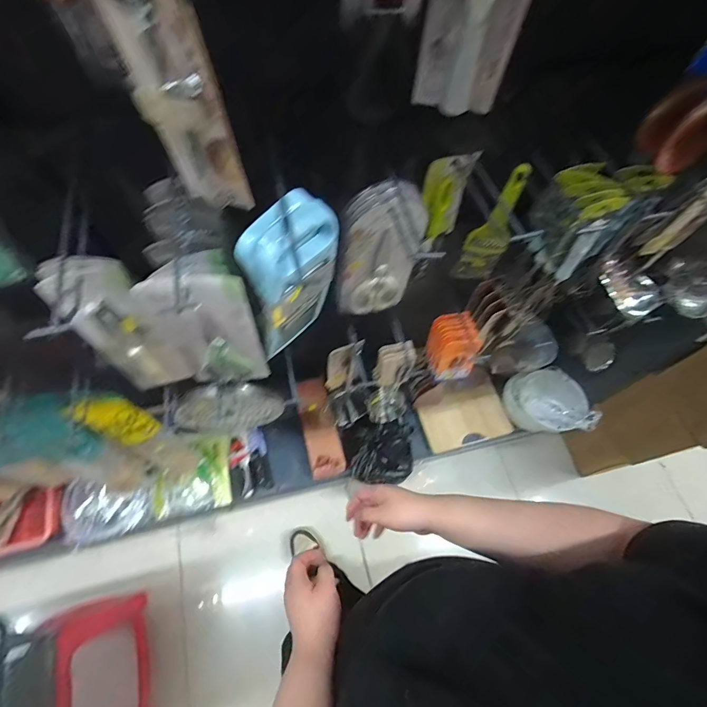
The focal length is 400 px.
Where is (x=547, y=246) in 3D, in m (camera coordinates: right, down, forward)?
(0.300, -0.165, 0.613)

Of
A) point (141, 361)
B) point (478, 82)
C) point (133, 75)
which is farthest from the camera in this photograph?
point (141, 361)

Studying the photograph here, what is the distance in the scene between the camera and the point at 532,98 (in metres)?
0.51

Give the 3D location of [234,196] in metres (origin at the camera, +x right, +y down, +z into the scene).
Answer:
(-0.109, -0.143, 0.362)

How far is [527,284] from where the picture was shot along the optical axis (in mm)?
781

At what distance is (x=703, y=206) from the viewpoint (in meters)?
0.54

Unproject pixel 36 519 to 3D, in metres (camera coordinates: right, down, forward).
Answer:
(-0.964, 0.507, 1.208)

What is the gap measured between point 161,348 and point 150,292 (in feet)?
0.50

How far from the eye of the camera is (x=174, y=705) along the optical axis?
1141mm

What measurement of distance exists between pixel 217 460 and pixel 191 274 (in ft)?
3.06

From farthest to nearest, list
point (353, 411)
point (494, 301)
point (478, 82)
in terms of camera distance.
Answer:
point (353, 411)
point (494, 301)
point (478, 82)

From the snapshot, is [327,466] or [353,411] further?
[327,466]

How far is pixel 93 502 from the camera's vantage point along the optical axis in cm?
123.3

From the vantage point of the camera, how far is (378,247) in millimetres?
582

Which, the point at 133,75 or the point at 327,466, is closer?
the point at 133,75

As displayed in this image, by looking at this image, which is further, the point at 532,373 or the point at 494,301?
the point at 532,373

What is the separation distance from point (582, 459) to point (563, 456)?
0.06 m

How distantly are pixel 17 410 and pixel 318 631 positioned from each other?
620mm

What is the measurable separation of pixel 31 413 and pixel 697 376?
135.5 centimetres

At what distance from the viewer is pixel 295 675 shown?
0.42 m

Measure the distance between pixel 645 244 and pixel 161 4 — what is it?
735 mm

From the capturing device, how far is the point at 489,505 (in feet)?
1.74

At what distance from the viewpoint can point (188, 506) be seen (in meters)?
1.20
